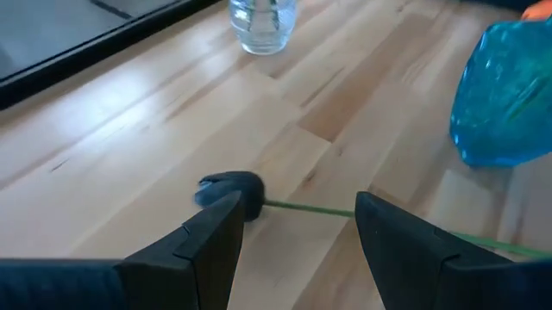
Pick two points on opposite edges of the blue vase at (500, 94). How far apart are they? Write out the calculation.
Physical size ≈ 10.1 cm
Edge pixels: (500, 22), (500, 165)
Size in pixels = 165 - 22 = 143 px
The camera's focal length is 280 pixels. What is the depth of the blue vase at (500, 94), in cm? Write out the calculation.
Depth = focal length × physical size / size in pixels = 280 × 10.1 / 143 = 19.8 cm
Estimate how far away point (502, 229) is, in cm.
19.0
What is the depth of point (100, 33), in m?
0.326
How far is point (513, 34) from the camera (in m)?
0.172
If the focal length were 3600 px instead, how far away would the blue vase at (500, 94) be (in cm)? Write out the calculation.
Depth = focal length × physical size / size in pixels = 3600 × 10.1 / 143 = 254.3 cm
